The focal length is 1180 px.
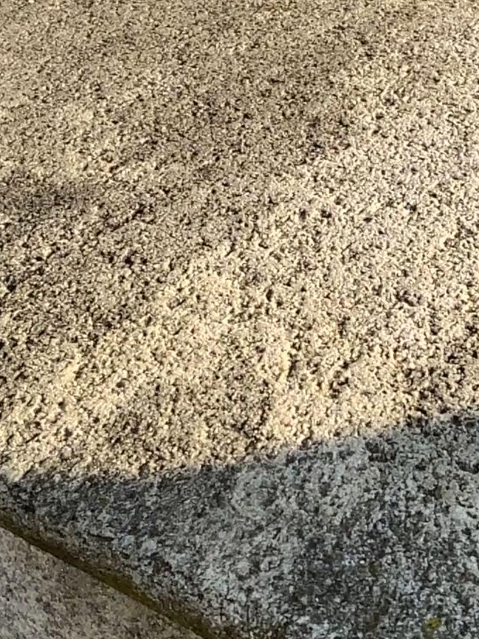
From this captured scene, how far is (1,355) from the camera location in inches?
27.6

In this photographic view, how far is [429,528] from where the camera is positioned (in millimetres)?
540

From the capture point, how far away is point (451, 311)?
682mm

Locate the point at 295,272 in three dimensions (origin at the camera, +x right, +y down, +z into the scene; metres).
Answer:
(0.04, -0.03, 0.74)

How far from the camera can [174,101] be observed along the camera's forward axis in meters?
1.01

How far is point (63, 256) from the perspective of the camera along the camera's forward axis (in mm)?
794

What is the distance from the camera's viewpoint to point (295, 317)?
2.29 feet

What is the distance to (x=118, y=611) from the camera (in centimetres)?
83

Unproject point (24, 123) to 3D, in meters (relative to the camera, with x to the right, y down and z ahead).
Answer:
(-0.18, -0.17, 1.00)

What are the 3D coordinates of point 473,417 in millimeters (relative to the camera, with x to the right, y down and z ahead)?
(119, 50, 599)

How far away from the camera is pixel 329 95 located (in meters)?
0.99

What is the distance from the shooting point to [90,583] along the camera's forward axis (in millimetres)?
835

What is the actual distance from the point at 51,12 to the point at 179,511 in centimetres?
81
